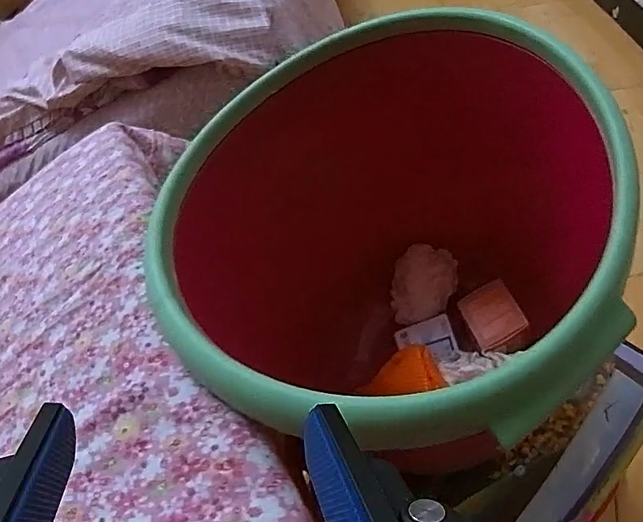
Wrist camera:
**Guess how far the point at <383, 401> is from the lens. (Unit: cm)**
approx. 16.5 centimeters

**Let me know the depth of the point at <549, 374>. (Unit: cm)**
approx. 16.1 centimeters

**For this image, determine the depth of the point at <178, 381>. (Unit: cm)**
approx. 20.9 centimeters

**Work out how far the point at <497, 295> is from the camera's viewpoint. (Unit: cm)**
approx. 39.2 centimeters

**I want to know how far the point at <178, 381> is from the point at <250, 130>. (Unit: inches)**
approx. 6.6 inches

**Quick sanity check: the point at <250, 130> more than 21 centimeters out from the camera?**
yes

